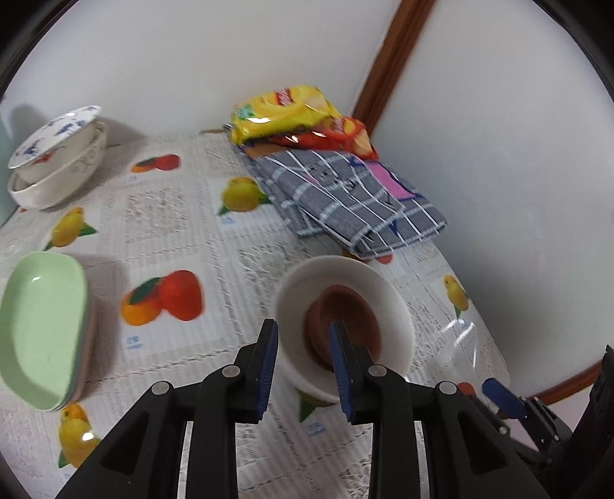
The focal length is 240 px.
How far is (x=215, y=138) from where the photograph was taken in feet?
1.222

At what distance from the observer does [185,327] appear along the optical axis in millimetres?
183

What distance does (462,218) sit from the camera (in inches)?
16.33

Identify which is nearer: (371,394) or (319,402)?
(371,394)

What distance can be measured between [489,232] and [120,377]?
601 mm

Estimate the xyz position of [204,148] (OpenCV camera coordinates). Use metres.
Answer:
(-0.170, -0.204, 0.345)

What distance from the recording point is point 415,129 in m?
0.444

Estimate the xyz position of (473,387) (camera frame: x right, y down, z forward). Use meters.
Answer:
(0.222, 0.157, 0.218)

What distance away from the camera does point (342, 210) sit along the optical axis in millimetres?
241

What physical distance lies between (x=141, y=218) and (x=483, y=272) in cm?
60.4

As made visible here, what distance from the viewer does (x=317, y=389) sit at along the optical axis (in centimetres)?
13.5

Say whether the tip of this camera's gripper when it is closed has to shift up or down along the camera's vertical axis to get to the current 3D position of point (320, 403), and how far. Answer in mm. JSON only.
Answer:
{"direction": "down", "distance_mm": 83}

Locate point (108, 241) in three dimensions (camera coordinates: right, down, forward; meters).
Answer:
(-0.220, -0.029, 0.197)

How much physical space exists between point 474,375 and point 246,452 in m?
0.288

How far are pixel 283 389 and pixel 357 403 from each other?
0.132 metres

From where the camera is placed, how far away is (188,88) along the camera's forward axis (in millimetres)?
309

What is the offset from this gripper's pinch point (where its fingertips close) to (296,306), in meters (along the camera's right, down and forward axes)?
(-0.005, -0.005, 0.049)

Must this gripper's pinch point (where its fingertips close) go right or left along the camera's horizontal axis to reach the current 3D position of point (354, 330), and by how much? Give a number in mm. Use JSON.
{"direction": "right", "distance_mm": 43}

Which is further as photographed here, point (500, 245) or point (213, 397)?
point (500, 245)

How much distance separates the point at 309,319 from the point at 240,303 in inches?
3.04

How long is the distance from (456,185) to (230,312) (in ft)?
1.611

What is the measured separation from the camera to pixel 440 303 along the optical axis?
0.283 m

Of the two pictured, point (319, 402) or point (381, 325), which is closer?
point (319, 402)

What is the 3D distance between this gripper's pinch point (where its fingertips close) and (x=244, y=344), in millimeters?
86

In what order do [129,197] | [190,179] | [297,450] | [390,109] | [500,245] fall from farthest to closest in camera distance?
1. [390,109]
2. [500,245]
3. [190,179]
4. [129,197]
5. [297,450]

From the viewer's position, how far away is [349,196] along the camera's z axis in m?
0.313

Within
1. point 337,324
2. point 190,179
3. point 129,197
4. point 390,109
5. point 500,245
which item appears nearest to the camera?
point 337,324
